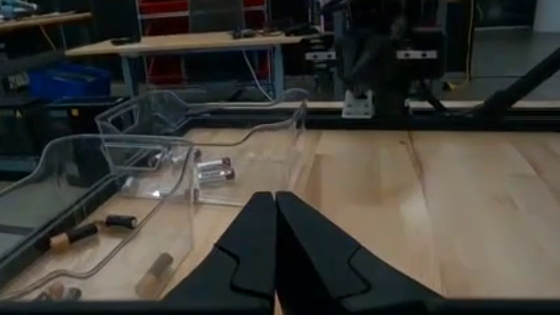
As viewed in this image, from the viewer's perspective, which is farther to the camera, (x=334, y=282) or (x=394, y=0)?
(x=394, y=0)

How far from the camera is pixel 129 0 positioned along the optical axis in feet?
13.17

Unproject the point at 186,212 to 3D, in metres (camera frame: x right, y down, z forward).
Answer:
(-0.112, 0.065, 0.500)

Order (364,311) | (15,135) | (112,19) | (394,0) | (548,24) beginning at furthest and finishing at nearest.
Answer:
(548,24), (112,19), (15,135), (394,0), (364,311)

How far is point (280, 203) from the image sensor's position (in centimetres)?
10.0

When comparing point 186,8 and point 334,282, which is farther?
point 186,8

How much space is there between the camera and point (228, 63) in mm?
3601

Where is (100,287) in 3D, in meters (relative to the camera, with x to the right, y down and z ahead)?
(-0.162, 0.118, 0.373)

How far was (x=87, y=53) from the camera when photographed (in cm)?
313.6

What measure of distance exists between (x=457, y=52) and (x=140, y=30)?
295.2 centimetres

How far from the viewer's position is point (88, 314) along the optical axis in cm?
3.4

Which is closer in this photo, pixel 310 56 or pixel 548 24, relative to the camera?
pixel 310 56

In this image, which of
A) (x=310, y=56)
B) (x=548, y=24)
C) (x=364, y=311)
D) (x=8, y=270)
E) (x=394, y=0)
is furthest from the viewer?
(x=548, y=24)

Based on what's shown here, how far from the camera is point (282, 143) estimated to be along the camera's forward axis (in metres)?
0.70

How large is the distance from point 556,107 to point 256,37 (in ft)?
8.64

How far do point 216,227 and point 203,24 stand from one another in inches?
140.66

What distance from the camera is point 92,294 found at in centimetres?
36.5

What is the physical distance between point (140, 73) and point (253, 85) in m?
1.09

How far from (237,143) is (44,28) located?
3995 mm

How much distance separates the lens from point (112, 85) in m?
3.74

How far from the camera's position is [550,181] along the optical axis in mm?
545

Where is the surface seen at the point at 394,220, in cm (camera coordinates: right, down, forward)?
(11.9, 6.6, 47.0)

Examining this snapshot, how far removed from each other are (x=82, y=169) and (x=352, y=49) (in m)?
0.38
